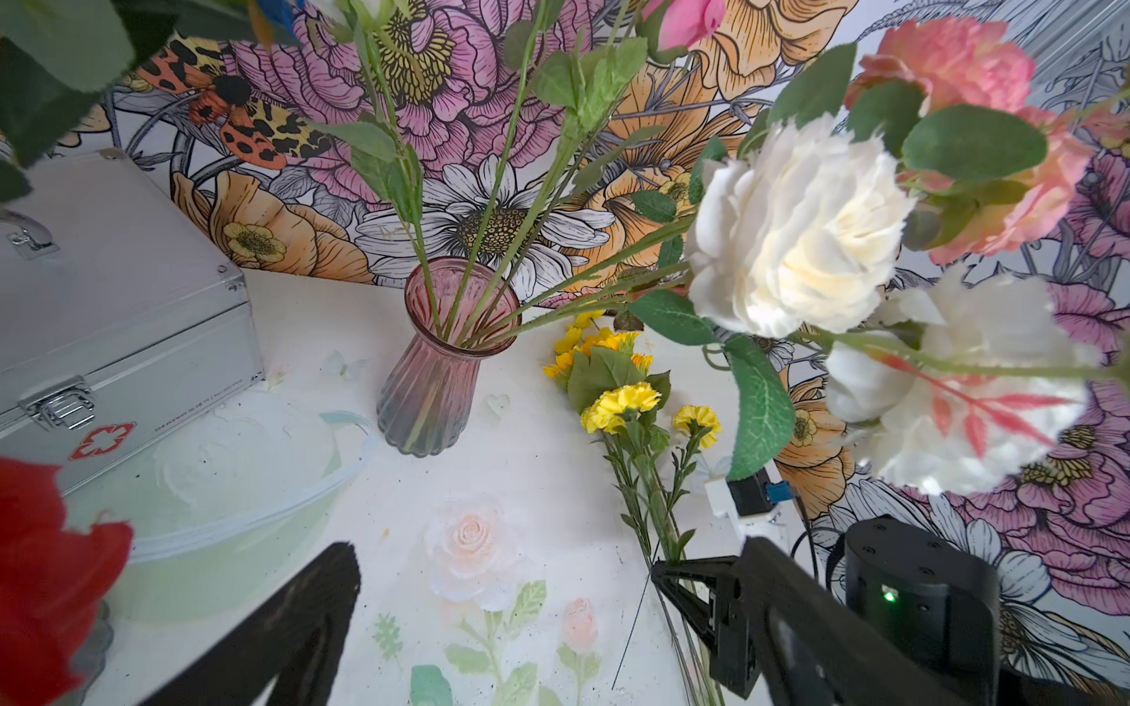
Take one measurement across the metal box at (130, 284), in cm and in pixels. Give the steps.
Physical size ≈ 23.2 cm
Edges: (130, 161), (130, 453)
Apparent size = 453 - 161 = 292 px
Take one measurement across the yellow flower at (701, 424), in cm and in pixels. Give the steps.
Physical size ≈ 7.3 cm
Edges: (680, 409), (718, 436)
Apparent size = √((718 - 680)² + (436 - 409)²) = 47 px
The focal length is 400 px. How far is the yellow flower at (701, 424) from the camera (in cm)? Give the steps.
Depth = focal length · physical size / apparent size = 400 · 7.3 / 47 = 62.1 cm
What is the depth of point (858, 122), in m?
0.195
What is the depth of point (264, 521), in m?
0.370
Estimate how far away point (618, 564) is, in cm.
49.3
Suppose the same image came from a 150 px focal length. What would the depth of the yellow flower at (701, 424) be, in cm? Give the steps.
Depth = focal length · physical size / apparent size = 150 · 7.3 / 47 = 23.3 cm
